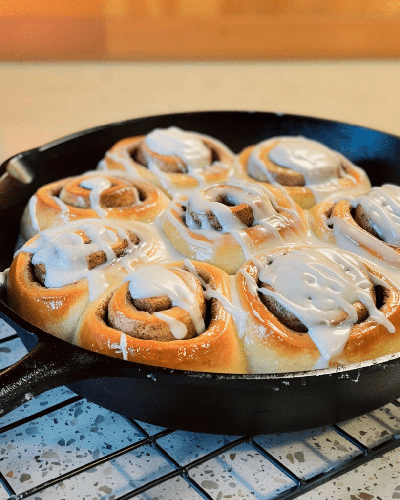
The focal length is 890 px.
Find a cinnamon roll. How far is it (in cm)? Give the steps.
Pixel: (166, 320)
Endpoints: (82, 316), (232, 322)
Span in the image = sqrt((232 - 82)^2 + (322 - 316)^2) = 150 px
Physical span ≈ 8.3 cm
Depth = focal length * physical span / span in the image = 890 * 8.3 / 150 = 49.2 cm
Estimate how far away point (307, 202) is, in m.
0.634
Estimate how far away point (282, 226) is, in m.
0.568
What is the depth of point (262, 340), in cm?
48.9
